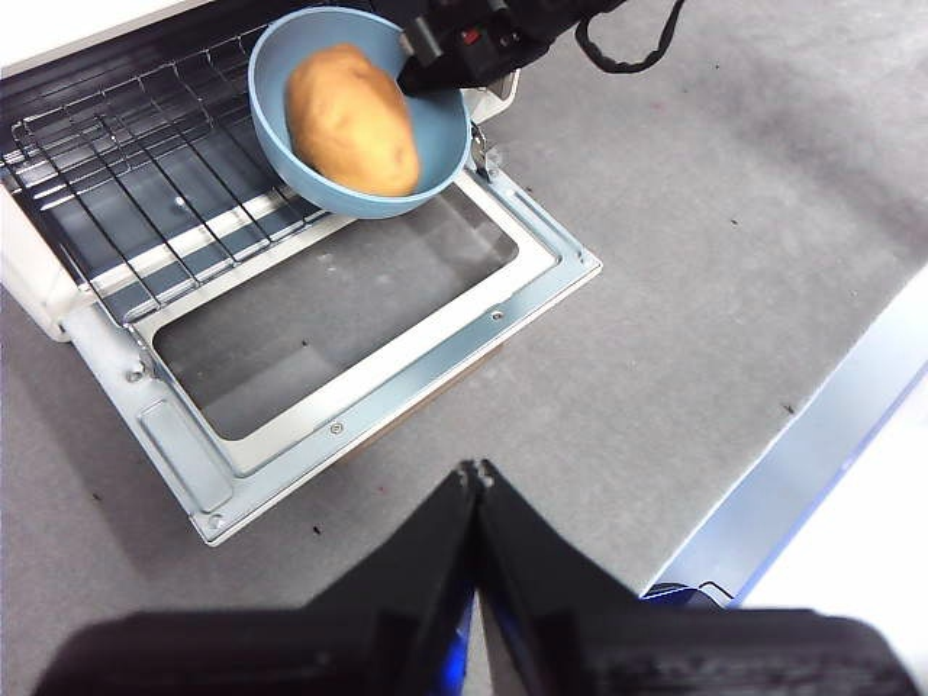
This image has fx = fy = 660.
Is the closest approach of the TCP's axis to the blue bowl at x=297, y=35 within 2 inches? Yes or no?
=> no
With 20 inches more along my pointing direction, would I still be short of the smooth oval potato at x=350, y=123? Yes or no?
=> no
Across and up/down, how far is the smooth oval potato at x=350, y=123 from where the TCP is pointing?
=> 2.8 inches to the left, 2.3 inches up
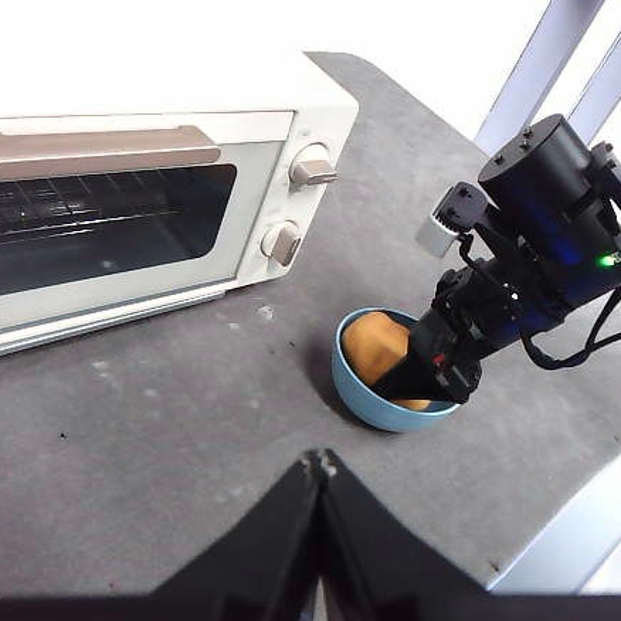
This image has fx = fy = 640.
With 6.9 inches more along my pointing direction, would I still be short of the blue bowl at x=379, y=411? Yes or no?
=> yes
